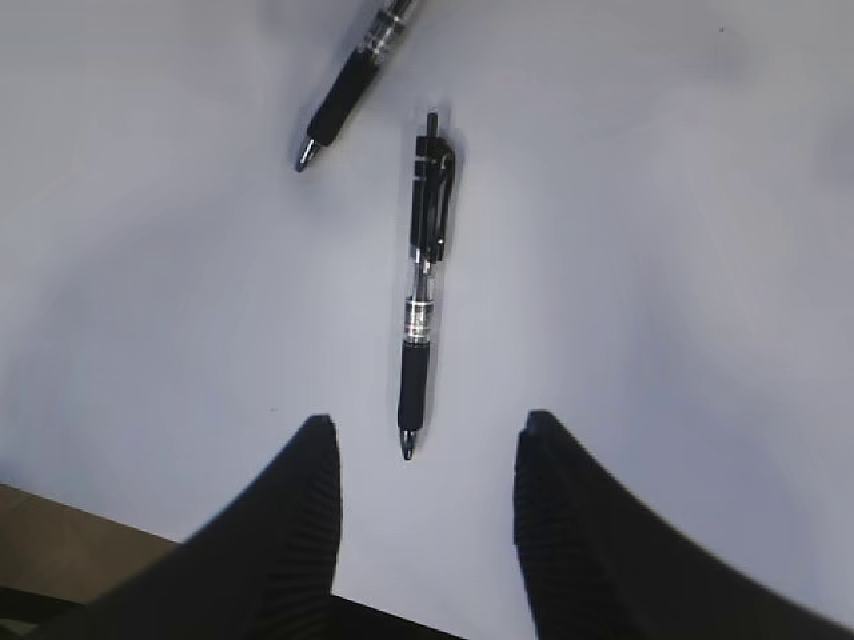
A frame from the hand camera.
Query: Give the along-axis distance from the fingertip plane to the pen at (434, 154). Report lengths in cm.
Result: Estimated 15.3 centimetres.
